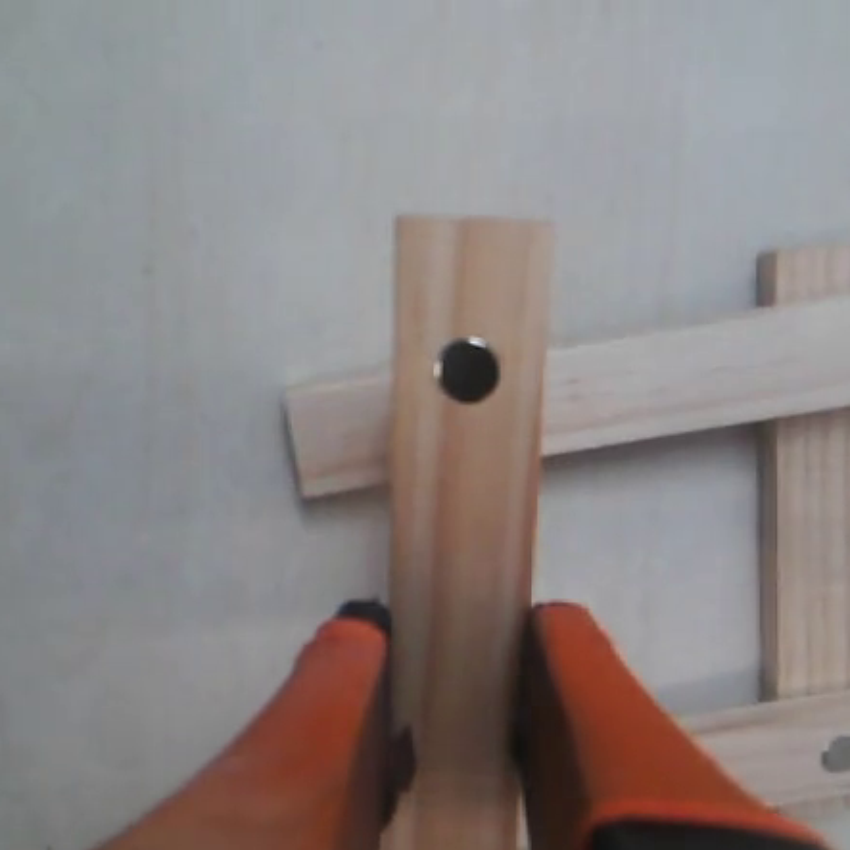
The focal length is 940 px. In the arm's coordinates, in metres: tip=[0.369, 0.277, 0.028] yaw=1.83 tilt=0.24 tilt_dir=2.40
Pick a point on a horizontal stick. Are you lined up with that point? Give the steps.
Horizontal stick: at (812, 355)
Going straight down, the gripper lands at: (463, 671)
Gap right in the picture ≈ 0.068 m
Gap up in the picture ≈ 0.034 m
Picture right, in the arm's axes = (cos(yaw), sin(yaw)) = (cos(1.83), sin(1.83)) = (-0.256, 0.967)
Picture up, in the arm's axes = (-sin(yaw), cos(yaw)) = (-0.967, -0.256)
Move = gap right · picture right + gap up · picture up = 0.068 · (-0.256, 0.967) + 0.034 · (-0.967, -0.256) = (-0.050, 0.057) m
New position = tip + move = (0.369, 0.277) + (-0.050, 0.057) = (0.319, 0.334) m
Distance to move = √((-0.050)² + 0.057²) = 0.076 m
Lined up (within 0.02 m)? 0.076 ≥ 0.02, so no
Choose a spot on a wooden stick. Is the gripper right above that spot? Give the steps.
Wooden stick: at (472, 277)
Going straight down, the gripper lands at: (463, 671)
Gap right in the picture ≈ -0.003 m
Gap up in the picture ≈ 0.050 m
Picture right, in the arm's axes = (cos(yaw), sin(yaw)) = (cos(1.83), sin(1.83)) = (-0.256, 0.967)
Picture up, in the arm's axes = (-sin(yaw), cos(yaw)) = (-0.967, -0.256)
Move = gap right · picture right + gap up · picture up = -0.003 · (-0.256, 0.967) + 0.050 · (-0.967, -0.256) = (-0.048, -0.016) m
New position = tip + move = (0.369, 0.277) + (-0.048, -0.016) = (0.321, 0.261) m
Distance to move = √((-0.048)² + (-0.016)²) = 0.051 m
Lined up (within 0.02 m)? 0.051 ≥ 0.02, so no
